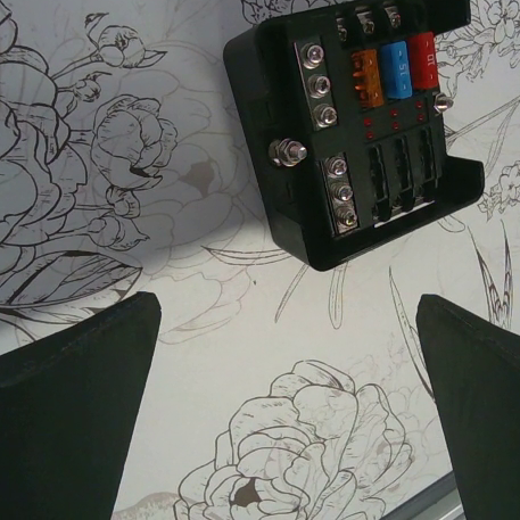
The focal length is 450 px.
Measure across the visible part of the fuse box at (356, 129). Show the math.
Actual span ≈ 8.4 cm
Edge pixels: (251, 156), (451, 106)
Span in pixels = √((451 - 251)² + (156 - 106)²) = 206 px
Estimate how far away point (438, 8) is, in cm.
16.2
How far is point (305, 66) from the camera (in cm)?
14.9
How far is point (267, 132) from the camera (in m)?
0.16
